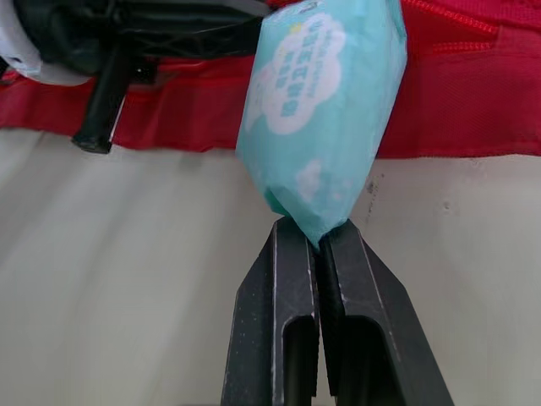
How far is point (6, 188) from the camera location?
23.8 cm

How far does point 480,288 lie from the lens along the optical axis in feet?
0.33

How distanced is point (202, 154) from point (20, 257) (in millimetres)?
133

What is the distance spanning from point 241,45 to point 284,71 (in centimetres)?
5.9

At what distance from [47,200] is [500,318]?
246 millimetres

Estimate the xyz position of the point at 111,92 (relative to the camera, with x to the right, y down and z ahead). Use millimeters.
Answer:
(-72, -49, 146)

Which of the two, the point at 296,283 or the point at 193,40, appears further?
the point at 193,40

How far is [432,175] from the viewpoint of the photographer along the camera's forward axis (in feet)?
0.39

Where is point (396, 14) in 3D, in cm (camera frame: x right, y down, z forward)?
(4.1, -6.2, 10.8)

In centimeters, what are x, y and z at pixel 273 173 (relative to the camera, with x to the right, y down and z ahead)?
(0.0, -0.7, 8.0)

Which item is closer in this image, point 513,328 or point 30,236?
point 513,328

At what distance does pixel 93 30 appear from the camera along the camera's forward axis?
134 millimetres

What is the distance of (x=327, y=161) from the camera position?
7.8 centimetres

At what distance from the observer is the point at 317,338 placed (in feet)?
0.20

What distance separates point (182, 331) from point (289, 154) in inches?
3.82

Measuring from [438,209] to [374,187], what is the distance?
2.3 cm

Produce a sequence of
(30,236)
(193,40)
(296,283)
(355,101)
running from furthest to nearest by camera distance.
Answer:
(30,236) → (193,40) → (355,101) → (296,283)

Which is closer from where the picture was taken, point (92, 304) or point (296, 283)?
point (296, 283)

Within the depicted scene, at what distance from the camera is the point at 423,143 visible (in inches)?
4.86

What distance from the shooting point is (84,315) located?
0.532ft

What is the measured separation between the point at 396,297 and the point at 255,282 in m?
0.03

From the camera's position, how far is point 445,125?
0.12 meters

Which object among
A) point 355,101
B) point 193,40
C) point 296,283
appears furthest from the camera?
point 193,40
